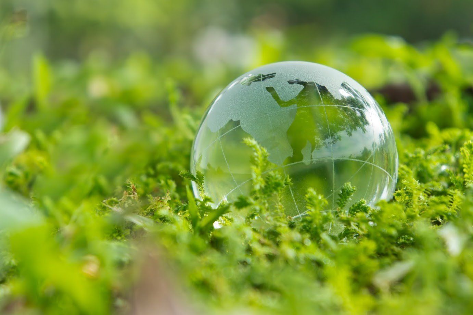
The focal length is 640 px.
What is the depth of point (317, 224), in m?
0.166
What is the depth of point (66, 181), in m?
0.218
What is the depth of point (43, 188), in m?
0.212
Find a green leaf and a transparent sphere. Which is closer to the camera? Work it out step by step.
Green leaf: at (41, 79), depth ≈ 30.2 cm
Transparent sphere: at (297, 135), depth ≈ 17.5 cm
Depths: 17.5 < 30.2
Closer to the camera: transparent sphere
